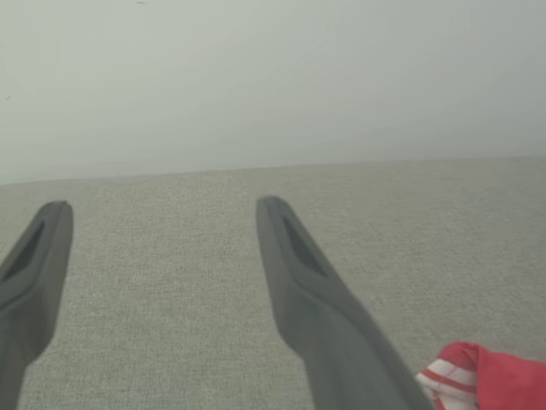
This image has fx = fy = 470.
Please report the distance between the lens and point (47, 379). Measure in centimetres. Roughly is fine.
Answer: 25 centimetres or so.
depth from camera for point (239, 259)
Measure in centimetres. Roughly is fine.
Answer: I'd estimate 36 centimetres.
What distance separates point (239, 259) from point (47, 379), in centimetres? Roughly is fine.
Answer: Somewhere around 16 centimetres.
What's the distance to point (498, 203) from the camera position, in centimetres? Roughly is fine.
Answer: About 44 centimetres.
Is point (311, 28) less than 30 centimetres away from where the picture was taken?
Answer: no
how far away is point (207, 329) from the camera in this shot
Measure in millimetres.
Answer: I'd say 297 millimetres.
